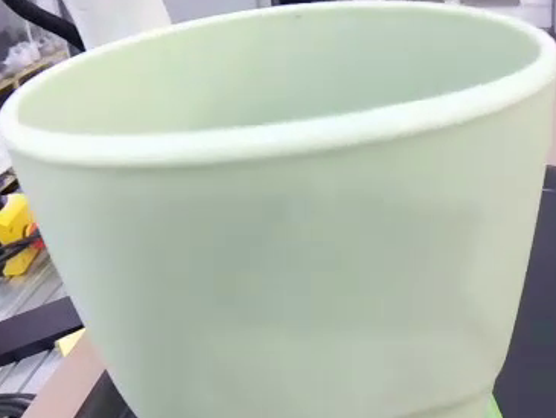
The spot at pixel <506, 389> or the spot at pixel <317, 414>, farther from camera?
The spot at pixel <506, 389>
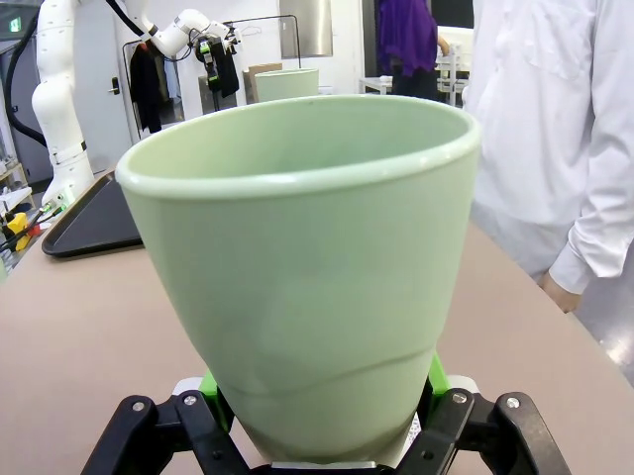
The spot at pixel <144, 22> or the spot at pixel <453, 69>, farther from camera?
The spot at pixel <453, 69>
